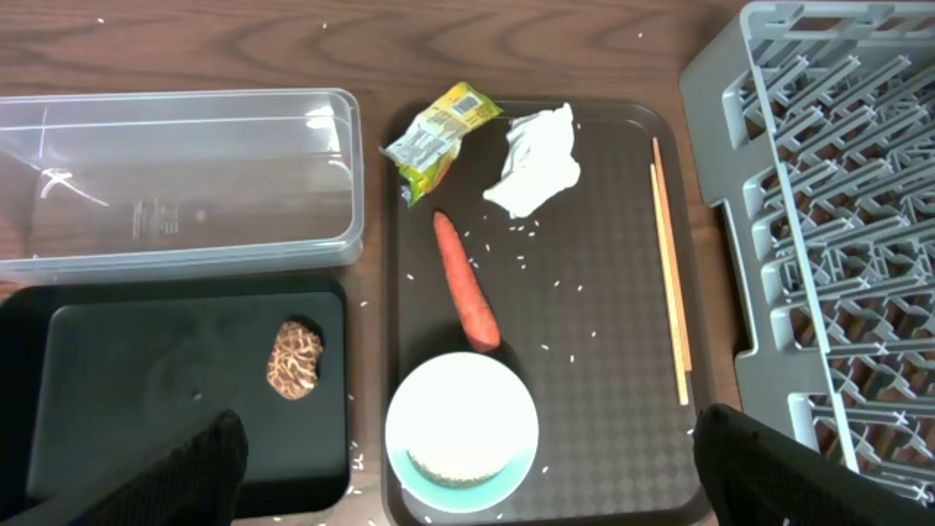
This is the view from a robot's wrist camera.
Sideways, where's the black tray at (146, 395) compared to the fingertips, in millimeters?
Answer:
left 273
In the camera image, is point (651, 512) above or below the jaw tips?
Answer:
below
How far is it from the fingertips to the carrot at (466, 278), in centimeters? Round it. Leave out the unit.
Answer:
33
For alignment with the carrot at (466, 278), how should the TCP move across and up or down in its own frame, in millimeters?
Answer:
left 4, then down 127
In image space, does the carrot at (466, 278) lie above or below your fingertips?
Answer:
above
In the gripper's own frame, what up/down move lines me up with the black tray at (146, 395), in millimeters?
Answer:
down 202
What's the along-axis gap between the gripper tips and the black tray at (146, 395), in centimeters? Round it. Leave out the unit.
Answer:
24
